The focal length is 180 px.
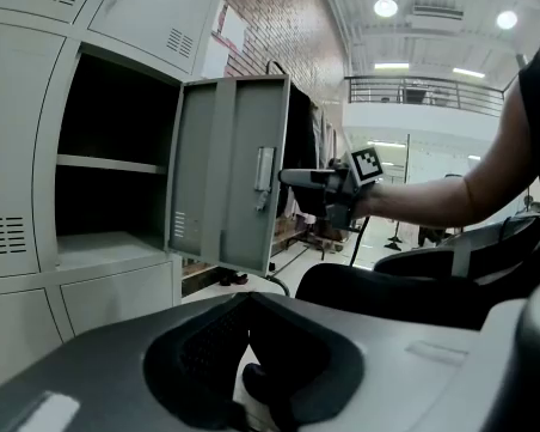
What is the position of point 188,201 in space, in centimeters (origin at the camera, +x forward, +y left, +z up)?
(40.2, 19.5, 3.4)

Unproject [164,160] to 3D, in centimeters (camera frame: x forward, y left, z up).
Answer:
(44.8, 29.9, 15.6)

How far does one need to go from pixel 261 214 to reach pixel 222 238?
107 mm

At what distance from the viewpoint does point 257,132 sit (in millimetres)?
362

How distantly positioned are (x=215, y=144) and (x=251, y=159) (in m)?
0.092

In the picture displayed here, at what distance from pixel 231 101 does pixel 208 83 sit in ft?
0.261

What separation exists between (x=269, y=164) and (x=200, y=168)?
0.163m

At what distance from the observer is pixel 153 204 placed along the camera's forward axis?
49.3cm

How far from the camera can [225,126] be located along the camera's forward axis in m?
0.367

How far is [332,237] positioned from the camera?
2942 mm

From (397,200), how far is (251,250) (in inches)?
11.98

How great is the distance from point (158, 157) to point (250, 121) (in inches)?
12.10

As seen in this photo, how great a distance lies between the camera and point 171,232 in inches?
16.37

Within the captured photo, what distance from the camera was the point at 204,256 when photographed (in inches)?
16.07

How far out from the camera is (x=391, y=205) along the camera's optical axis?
0.286m

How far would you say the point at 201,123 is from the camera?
37.5cm

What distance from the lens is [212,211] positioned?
0.393 meters

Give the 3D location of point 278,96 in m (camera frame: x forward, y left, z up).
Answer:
(0.343, -0.023, 0.256)
